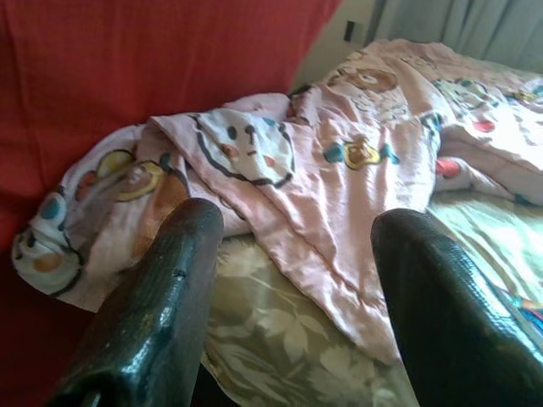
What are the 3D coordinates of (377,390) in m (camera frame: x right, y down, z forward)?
(0.119, 0.209, 0.385)

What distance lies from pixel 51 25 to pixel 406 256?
0.40 metres

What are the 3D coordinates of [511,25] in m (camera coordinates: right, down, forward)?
(0.904, -0.677, 1.287)

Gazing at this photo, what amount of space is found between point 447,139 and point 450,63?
28.85 inches

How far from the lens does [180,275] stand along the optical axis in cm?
6.4

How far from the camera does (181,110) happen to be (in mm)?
612

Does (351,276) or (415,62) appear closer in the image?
(351,276)

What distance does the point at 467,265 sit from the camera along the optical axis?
0.213 feet

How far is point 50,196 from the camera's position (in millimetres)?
450

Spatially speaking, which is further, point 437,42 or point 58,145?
point 437,42

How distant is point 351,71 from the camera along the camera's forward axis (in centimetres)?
105.0

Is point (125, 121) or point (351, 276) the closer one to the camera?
point (351, 276)

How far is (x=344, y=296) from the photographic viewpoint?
41.7 centimetres

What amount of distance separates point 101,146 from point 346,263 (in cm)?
38.5

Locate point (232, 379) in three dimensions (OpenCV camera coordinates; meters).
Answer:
(-0.059, 0.257, 0.503)

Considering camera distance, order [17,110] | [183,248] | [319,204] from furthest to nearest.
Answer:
[319,204] → [17,110] → [183,248]

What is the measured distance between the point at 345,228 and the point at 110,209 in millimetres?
325

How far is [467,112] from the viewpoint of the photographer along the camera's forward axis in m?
0.91

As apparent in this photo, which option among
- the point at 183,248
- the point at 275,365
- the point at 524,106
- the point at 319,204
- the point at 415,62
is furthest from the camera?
the point at 415,62

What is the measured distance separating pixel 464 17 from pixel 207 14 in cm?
128.4

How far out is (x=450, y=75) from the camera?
110.8 cm

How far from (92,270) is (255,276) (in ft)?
0.66

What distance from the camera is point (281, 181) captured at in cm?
51.4
